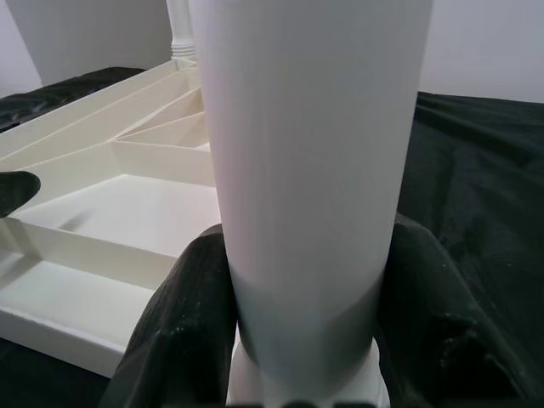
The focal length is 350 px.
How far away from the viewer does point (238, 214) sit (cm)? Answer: 6.1
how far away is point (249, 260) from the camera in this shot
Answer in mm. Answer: 63
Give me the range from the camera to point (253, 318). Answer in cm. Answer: 7.0
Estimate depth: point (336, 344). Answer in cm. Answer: 6.9
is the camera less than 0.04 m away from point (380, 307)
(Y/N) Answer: N
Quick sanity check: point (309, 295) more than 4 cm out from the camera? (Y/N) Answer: Y
